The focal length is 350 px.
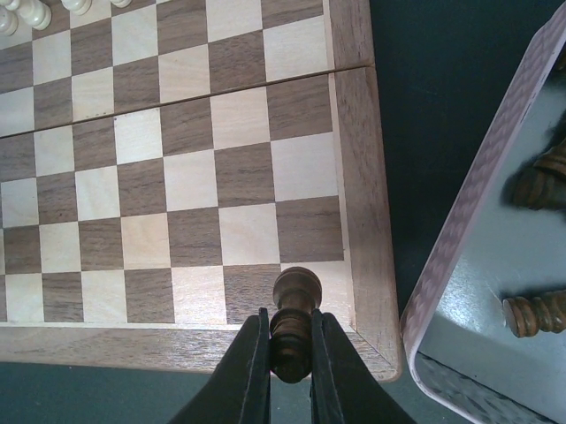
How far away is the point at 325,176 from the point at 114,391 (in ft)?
0.637

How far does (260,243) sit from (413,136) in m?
0.094

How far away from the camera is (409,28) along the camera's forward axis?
0.176 metres

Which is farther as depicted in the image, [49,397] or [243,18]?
[49,397]

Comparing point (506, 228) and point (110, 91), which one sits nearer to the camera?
point (506, 228)

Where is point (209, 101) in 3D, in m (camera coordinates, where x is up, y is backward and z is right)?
(0.058, -0.179, -0.036)

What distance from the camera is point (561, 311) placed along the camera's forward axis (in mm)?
140

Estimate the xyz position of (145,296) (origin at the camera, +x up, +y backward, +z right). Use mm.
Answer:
(-46, -188, -73)

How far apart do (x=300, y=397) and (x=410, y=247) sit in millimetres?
101

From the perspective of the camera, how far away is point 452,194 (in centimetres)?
16.9

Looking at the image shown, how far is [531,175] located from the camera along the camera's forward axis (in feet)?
0.475

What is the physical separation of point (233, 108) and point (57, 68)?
122 millimetres

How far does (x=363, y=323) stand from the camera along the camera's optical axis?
156 millimetres

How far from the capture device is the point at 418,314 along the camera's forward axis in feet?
0.449

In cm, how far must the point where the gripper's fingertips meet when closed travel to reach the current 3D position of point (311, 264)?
6.9

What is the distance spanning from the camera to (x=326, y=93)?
0.531 ft

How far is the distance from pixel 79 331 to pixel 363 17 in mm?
227

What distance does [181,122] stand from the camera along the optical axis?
0.183m

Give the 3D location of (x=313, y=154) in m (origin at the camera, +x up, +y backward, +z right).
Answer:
(0.028, -0.163, 0.016)

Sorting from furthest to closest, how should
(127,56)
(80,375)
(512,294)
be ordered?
(80,375) > (127,56) > (512,294)

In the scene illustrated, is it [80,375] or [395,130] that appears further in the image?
[80,375]

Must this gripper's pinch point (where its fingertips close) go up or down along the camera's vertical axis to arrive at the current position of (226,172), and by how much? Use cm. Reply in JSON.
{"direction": "up", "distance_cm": 5.4}

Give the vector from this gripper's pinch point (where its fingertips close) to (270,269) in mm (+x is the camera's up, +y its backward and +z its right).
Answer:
(6, -73, -7)

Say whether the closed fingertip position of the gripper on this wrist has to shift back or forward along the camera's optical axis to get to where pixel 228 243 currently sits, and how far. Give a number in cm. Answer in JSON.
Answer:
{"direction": "forward", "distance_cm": 7.9}

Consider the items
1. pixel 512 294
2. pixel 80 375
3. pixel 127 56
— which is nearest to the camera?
pixel 512 294

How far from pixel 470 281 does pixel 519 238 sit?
2.9 centimetres

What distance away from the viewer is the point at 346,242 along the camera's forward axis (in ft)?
0.519
